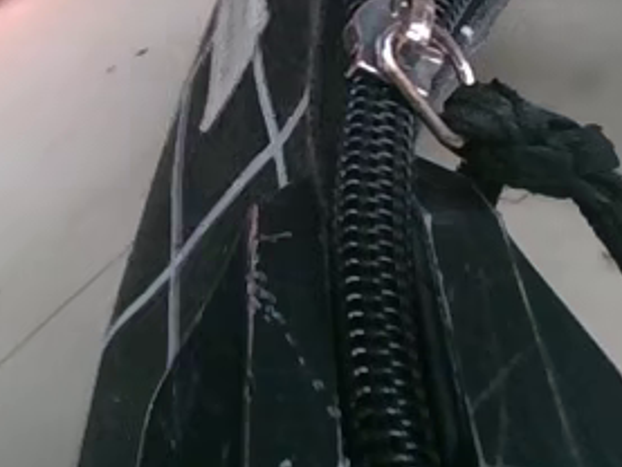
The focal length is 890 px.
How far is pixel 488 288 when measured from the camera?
0.069 m

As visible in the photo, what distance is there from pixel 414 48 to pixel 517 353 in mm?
33

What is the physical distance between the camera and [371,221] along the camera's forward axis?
72 mm

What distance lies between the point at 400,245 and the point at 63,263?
6.32 inches

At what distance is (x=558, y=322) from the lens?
0.223 feet

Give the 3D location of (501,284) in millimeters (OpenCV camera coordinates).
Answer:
(15, 4, 70)

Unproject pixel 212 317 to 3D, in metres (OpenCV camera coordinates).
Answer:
(-0.008, 0.006, 0.069)

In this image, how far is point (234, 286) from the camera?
0.070m

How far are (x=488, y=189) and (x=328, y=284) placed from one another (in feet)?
0.067

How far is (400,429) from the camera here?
0.208 ft

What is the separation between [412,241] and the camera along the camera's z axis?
0.073 metres

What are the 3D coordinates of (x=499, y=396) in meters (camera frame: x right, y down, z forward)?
(0.013, 0.011, 0.062)

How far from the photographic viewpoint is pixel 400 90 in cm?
8.1

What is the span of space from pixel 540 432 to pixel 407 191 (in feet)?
0.077

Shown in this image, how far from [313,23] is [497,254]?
40mm

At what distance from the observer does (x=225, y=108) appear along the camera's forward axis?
0.417 feet

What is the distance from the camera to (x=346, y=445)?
0.063 meters
